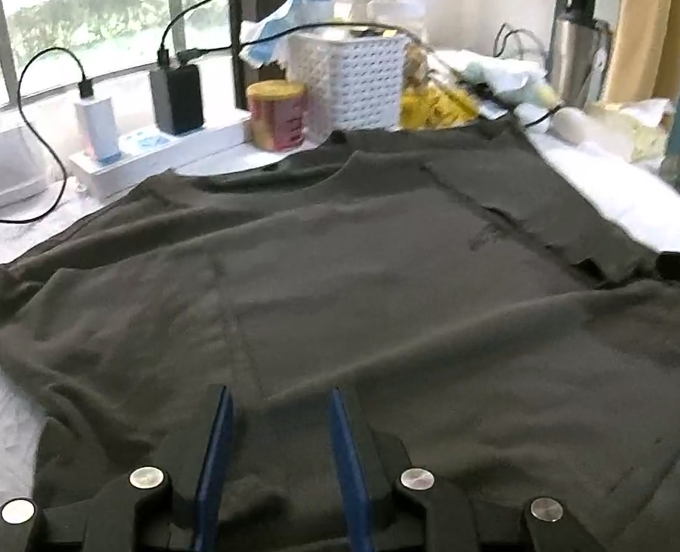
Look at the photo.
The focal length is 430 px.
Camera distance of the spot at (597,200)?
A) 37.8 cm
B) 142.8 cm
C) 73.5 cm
A)
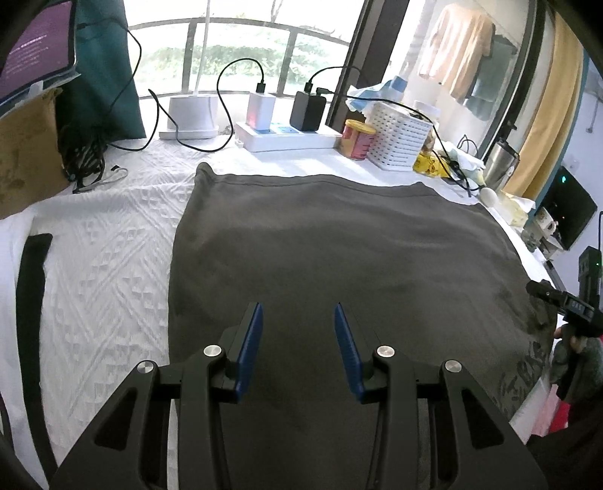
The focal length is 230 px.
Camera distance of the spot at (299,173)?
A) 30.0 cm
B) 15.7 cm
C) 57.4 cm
A)
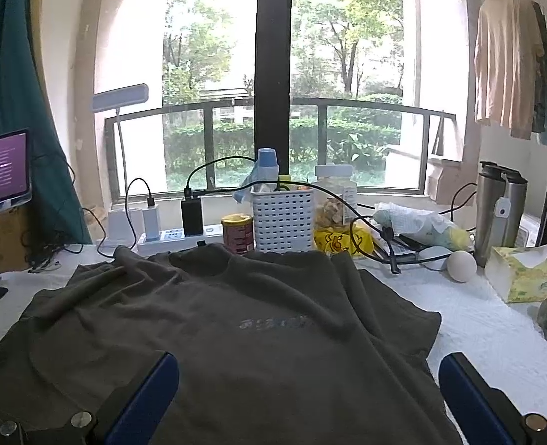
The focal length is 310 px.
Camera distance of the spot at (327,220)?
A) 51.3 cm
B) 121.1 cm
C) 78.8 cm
A)
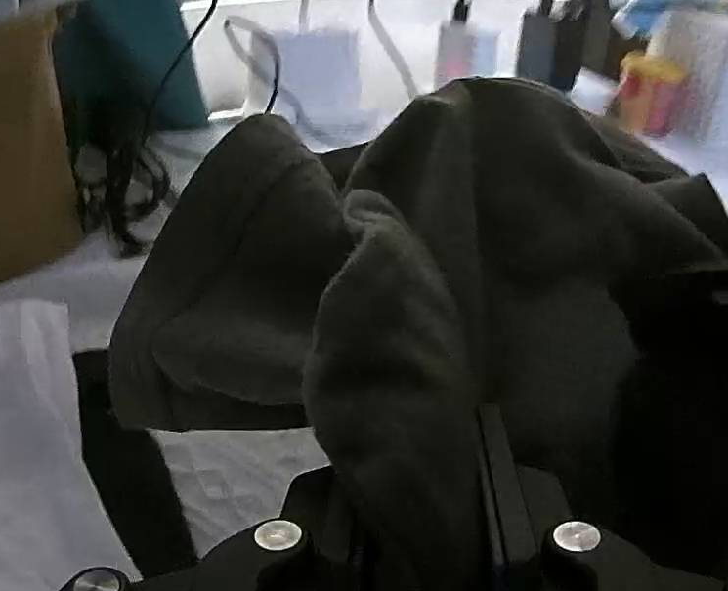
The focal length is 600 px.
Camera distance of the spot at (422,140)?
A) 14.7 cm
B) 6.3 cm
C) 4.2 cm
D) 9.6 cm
A)
